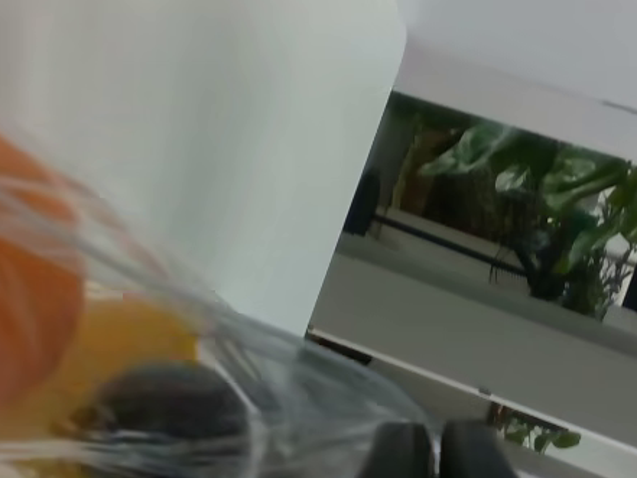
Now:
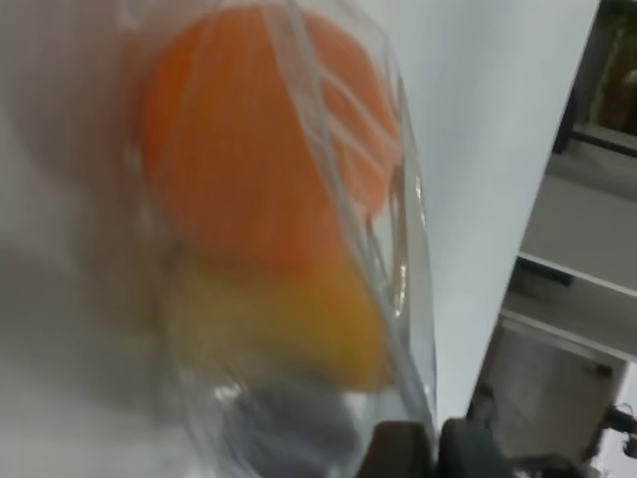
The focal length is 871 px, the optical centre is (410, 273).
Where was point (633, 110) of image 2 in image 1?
[431, 197]
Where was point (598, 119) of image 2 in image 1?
[400, 203]
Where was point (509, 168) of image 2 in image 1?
[295, 254]
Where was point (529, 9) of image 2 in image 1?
[315, 105]
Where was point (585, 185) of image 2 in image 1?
[385, 267]
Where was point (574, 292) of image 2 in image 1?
[373, 371]
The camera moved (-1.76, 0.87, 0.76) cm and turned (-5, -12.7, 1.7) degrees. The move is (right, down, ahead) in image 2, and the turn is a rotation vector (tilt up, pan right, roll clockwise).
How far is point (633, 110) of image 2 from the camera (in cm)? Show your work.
Match in image 1: (431, 197)
Lens distortion: small
With the camera's turn undone = (431, 197) rotated by (5, 12.7, -1.7) degrees = (626, 112)
Parallax in x = 626 - 633 = -7 px, too small to triangulate
Estimated depth ~ 435.9 cm
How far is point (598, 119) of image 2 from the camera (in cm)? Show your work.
Match in image 1: (400, 203)
Lens distortion: small
With the camera's turn undone = (400, 203) rotated by (5, 12.7, -1.7) degrees = (594, 120)
Parallax in x = 594 - 598 = -4 px, too small to triangulate
Estimated depth ~ 437.7 cm
